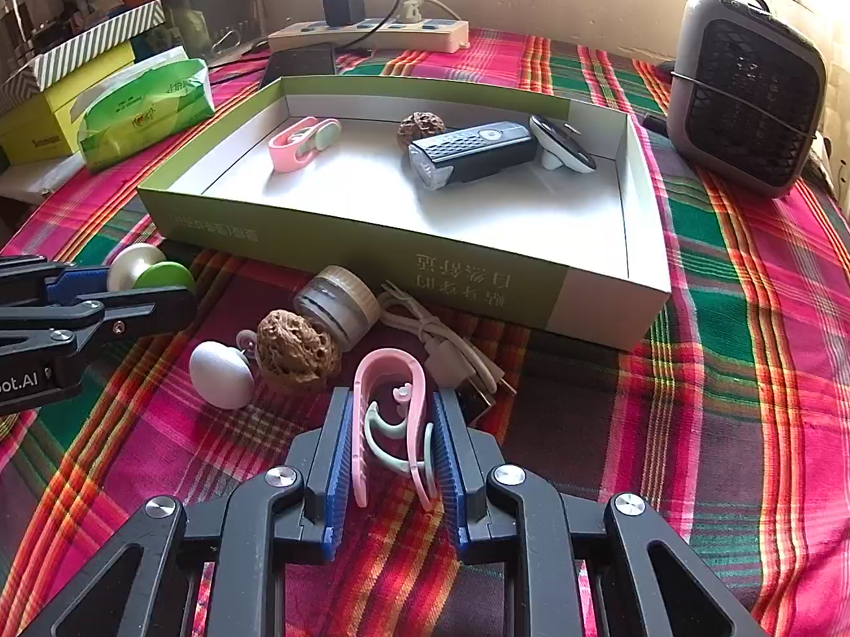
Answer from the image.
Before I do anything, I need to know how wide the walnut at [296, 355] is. About 2.7 cm across.
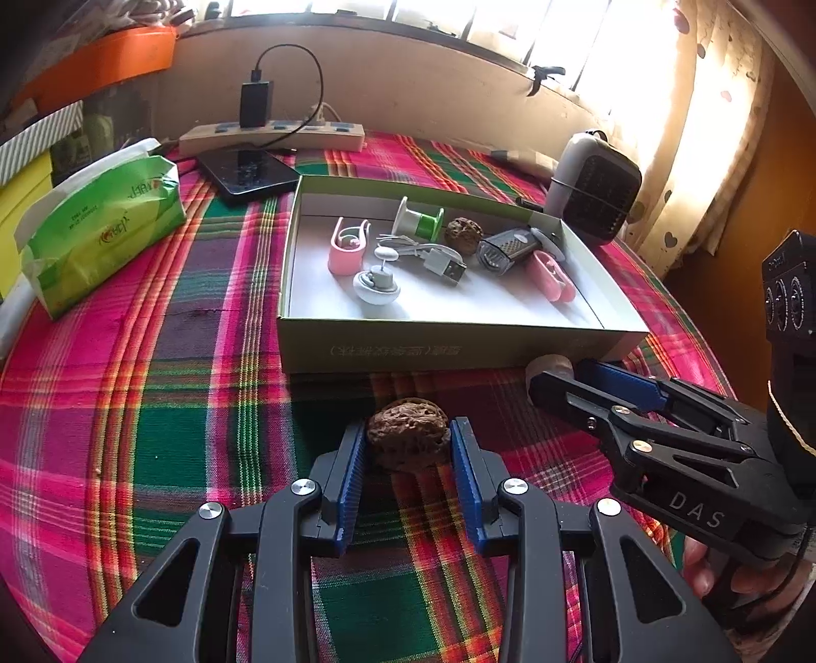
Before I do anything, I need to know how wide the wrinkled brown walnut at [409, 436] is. About 2.9 cm across.
